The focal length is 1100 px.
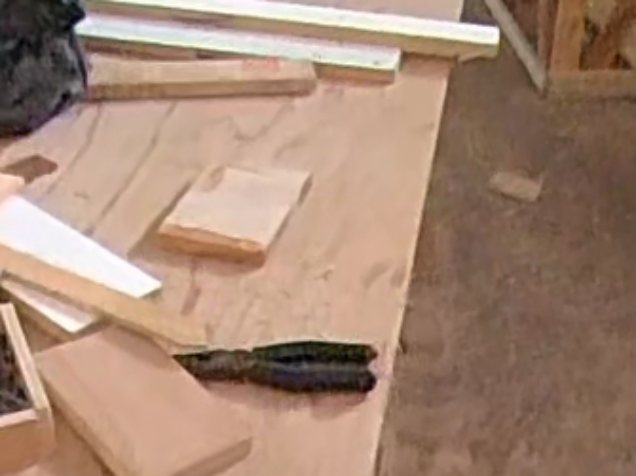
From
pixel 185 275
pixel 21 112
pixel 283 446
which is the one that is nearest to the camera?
pixel 283 446

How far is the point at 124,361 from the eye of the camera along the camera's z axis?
81.8 centimetres

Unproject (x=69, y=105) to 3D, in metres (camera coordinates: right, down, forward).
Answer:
(-0.246, -0.134, 1.144)

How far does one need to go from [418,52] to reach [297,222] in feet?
1.25

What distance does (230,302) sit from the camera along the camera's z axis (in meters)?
0.91

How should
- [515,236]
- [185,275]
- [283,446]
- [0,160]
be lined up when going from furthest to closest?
[515,236] → [0,160] → [185,275] → [283,446]

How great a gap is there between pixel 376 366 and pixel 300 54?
1.789 ft

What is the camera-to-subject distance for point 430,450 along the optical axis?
6.117 feet

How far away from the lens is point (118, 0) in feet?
4.43

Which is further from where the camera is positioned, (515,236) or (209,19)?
(515,236)

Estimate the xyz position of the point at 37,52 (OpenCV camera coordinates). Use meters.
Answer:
(-0.285, -0.193, 1.176)

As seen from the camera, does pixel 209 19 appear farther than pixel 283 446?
Yes

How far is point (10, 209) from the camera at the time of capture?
982 millimetres

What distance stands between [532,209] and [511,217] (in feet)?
0.23

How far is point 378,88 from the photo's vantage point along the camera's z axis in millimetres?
1244

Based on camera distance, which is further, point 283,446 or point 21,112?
point 21,112

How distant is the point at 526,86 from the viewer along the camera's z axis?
2.74 metres

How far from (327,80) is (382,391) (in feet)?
1.71

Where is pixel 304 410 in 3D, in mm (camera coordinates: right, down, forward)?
(-8, 124, 807)

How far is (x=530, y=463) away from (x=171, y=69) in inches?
38.50

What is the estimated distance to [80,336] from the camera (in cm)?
84.6

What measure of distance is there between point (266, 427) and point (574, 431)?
1221 millimetres

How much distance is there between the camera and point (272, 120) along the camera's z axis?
117.4cm
